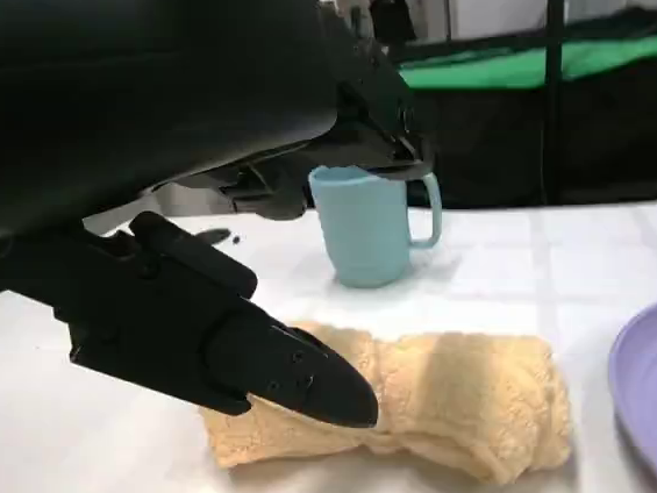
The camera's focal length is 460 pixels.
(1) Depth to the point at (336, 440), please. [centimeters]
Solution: Estimated at 21.7 cm.
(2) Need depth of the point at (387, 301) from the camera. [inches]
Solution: The depth is 14.6 in.
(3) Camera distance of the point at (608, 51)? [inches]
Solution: Somewhere near 28.4 in.
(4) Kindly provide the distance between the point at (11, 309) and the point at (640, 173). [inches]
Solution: My estimate is 36.2 in.
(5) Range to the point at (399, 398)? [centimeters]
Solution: 19.7 cm from the camera.
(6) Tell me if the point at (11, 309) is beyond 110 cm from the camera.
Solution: No
